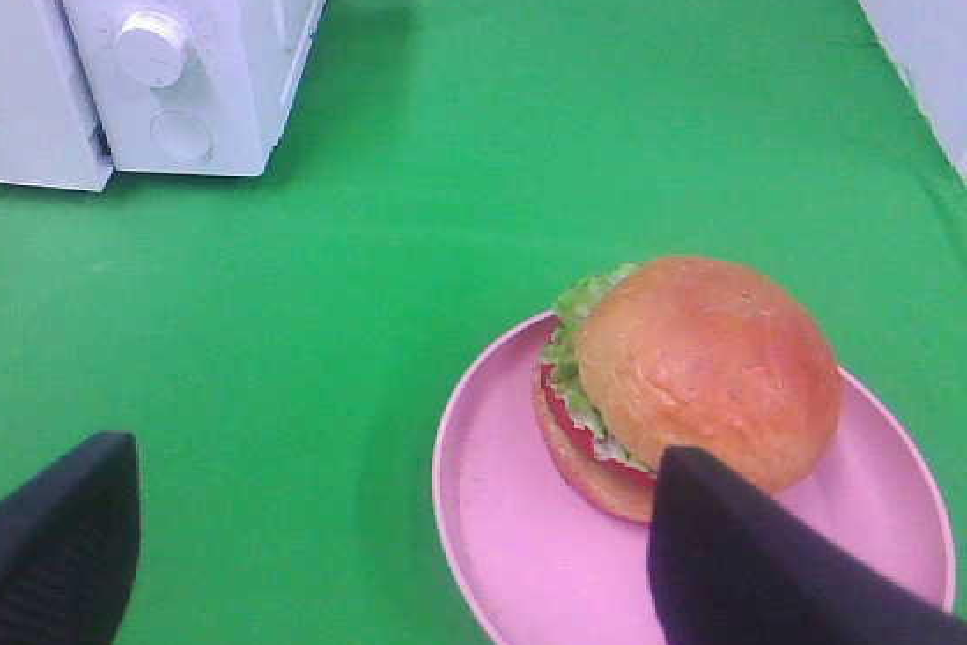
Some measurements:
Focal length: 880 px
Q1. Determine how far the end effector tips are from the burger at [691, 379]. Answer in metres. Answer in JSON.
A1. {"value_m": 0.236}

